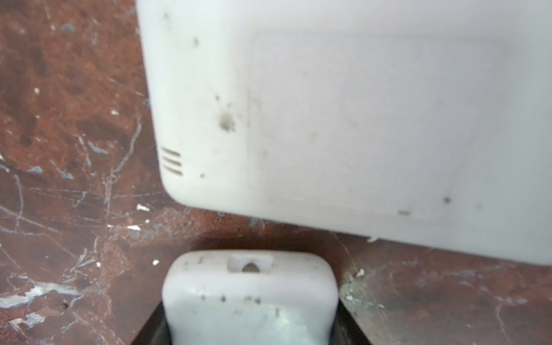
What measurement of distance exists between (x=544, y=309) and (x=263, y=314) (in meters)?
0.089

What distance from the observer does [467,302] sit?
8.9 cm

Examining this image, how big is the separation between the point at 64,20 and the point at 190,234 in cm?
7.2

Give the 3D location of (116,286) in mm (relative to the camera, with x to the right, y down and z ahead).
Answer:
(-76, 51, 112)

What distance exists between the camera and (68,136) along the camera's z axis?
8.0 cm

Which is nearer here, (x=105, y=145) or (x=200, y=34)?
(x=200, y=34)

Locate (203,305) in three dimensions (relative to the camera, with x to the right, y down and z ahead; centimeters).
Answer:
(-2.2, 3.8, 7.4)

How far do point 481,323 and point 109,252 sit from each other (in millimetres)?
144

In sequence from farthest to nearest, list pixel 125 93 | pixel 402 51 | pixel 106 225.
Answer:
pixel 106 225 > pixel 125 93 > pixel 402 51

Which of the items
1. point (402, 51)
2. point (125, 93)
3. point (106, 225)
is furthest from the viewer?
point (106, 225)

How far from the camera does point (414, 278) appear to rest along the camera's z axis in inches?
3.43

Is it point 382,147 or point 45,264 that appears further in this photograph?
point 45,264

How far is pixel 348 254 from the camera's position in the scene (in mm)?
87

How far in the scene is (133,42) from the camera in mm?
65

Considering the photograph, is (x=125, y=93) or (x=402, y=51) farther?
(x=125, y=93)

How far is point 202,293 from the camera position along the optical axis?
0.242 ft

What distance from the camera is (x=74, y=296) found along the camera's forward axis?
0.396 feet

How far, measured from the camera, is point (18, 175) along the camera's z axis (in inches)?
3.55

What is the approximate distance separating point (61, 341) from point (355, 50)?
213mm

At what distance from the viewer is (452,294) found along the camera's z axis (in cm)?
8.8

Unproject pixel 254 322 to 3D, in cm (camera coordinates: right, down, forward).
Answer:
(-0.7, 4.3, 7.7)
